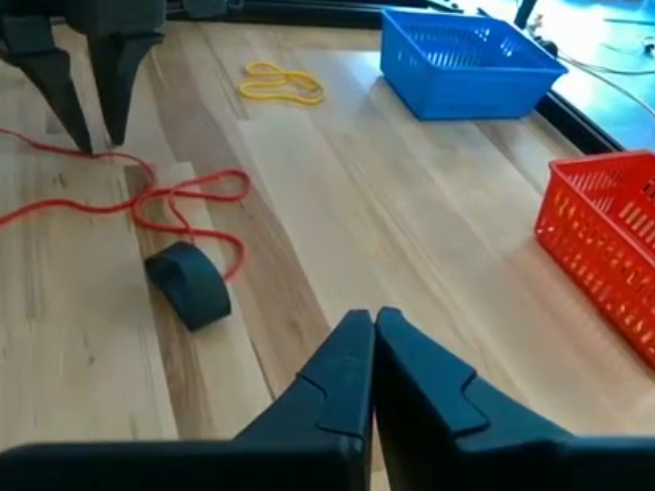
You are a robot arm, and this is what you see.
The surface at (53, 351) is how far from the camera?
Looks like 0.237 m.

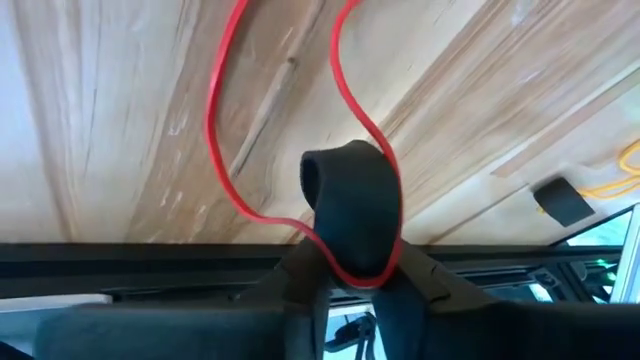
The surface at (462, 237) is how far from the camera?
Looks like 0.258 m.

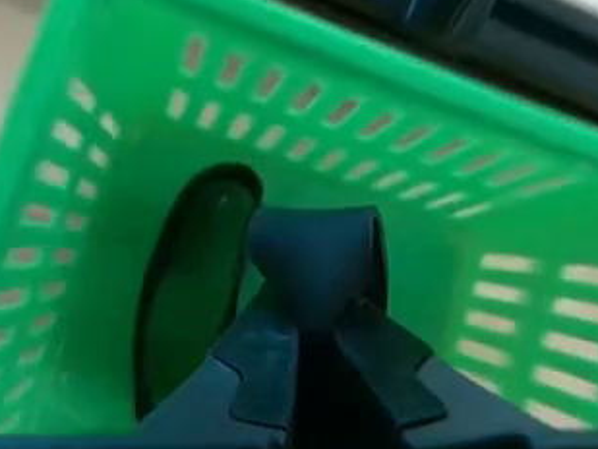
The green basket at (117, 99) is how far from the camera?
Looks like 0.122 m.

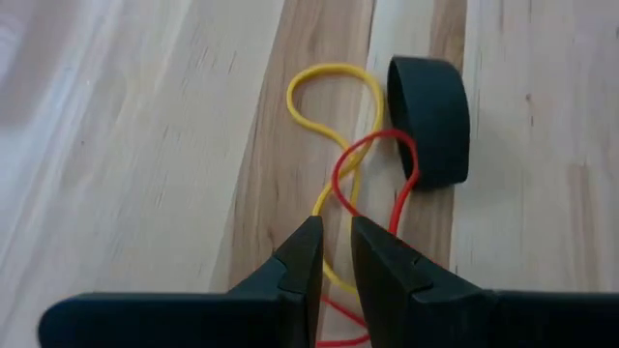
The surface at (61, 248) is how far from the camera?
Looks like 0.117 m.

